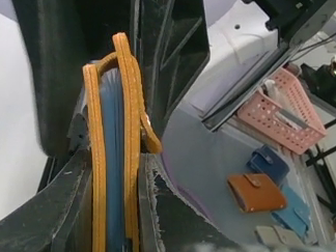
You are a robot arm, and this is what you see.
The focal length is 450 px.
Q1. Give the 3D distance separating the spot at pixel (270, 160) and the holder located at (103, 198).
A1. 88.2 cm

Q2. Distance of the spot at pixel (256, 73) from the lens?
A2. 85.1 cm

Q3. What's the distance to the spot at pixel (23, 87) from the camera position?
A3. 68.1 cm

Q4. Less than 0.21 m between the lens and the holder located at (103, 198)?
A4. yes

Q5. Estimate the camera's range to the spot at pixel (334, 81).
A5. 151.0 cm

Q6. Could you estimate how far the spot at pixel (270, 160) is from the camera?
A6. 96.6 cm

